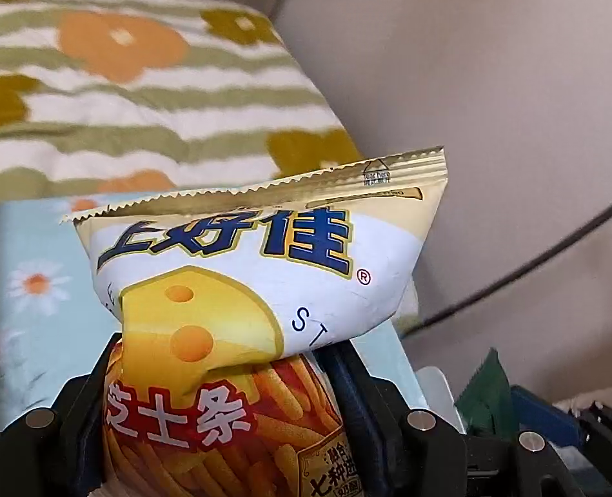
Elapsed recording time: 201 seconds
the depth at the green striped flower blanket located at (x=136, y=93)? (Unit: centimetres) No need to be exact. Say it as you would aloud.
Sixty-eight centimetres.

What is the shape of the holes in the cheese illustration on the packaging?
Round or oval

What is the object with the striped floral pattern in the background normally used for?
Covering a bed

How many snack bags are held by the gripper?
One bag

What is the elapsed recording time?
The elapsed recording time is 201 seconds.

